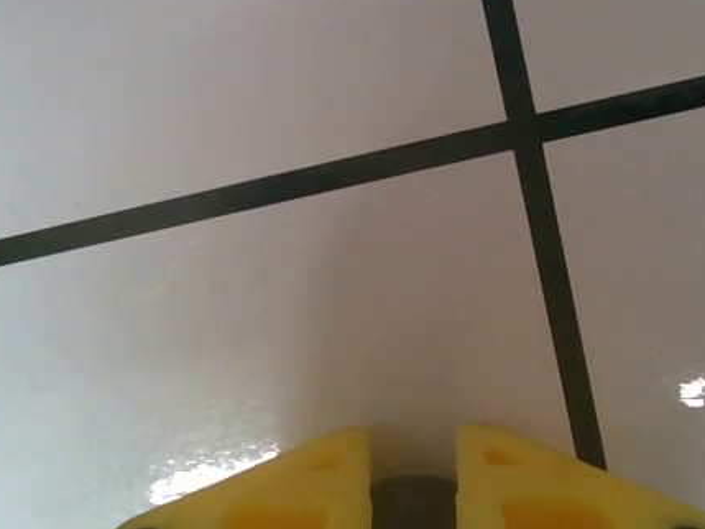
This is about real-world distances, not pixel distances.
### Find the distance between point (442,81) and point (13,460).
Around 8.9cm.

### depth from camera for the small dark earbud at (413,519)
Depth: 10.0cm.

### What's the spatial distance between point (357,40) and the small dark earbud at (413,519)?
About 7.0cm.

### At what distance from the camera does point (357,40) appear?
Roughly 8.5cm.

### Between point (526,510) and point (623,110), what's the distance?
approx 5.1cm

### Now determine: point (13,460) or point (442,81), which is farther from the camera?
Point (13,460) is the more distant one.

